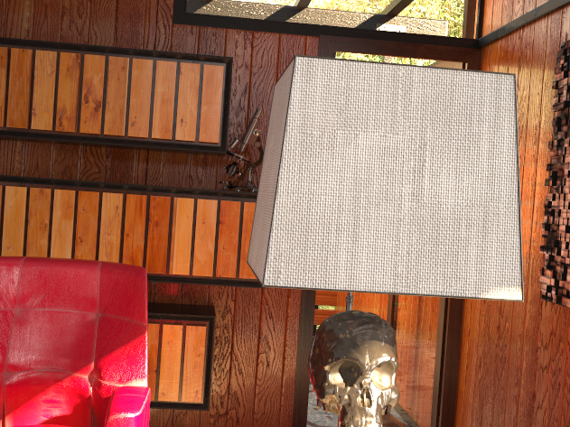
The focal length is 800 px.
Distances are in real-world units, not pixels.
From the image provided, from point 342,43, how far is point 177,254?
3.96 feet

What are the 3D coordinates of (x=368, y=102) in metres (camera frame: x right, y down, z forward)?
(0.10, -0.13, 0.95)

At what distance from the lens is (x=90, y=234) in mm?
3186

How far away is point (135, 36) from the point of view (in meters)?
3.49

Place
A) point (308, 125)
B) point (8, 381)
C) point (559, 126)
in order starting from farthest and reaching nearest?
1. point (559, 126)
2. point (8, 381)
3. point (308, 125)

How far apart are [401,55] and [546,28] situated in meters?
0.78

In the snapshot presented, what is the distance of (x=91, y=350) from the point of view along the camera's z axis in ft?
7.90

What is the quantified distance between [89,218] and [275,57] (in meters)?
1.09

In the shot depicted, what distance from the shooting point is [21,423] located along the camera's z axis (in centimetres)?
244

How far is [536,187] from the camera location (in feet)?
9.69

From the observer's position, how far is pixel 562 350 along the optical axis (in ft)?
8.73

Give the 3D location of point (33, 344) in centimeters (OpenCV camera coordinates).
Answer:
(-76, 40, 242)

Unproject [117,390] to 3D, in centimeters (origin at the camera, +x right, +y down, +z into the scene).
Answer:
(-45, 47, 214)

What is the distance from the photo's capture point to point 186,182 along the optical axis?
3535 mm

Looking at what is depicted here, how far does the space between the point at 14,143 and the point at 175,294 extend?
955 mm

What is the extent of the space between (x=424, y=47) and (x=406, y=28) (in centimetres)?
12

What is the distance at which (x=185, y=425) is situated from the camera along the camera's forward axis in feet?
11.7

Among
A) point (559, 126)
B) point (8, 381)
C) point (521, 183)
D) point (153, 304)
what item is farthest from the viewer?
point (153, 304)

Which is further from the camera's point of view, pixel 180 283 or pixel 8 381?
pixel 180 283

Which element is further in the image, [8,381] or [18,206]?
[18,206]

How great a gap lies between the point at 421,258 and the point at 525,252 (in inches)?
86.4

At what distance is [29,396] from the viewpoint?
2.42 metres

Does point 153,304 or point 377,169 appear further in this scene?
point 153,304
